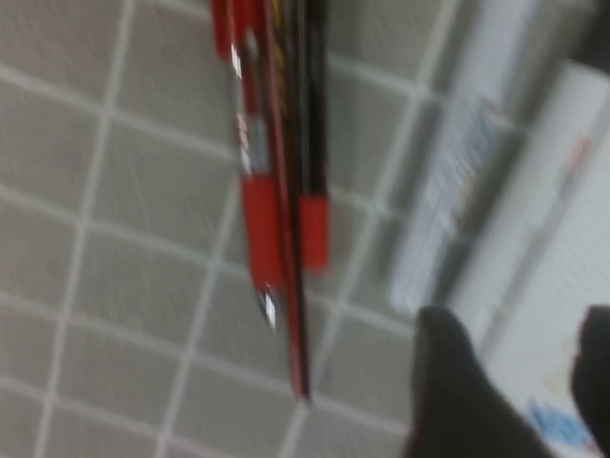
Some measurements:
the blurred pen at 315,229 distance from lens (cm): 19.6
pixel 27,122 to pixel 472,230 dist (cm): 16.0
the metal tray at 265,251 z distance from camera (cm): Not found
